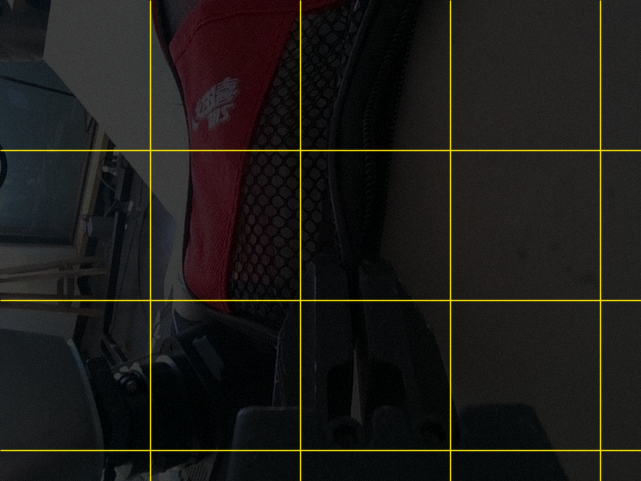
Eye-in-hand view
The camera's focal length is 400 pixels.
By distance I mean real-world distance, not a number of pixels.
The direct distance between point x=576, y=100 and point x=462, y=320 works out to 6.1 centimeters.
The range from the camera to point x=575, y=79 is 9.1 centimeters.
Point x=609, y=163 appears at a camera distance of 8.5 centimeters.
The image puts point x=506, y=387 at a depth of 9.9 centimeters.
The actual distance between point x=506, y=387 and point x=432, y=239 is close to 4.3 centimeters.
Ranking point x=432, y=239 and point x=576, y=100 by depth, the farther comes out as point x=432, y=239.
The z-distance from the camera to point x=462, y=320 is 10.8 centimeters.
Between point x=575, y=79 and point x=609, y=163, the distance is 2.2 centimeters.
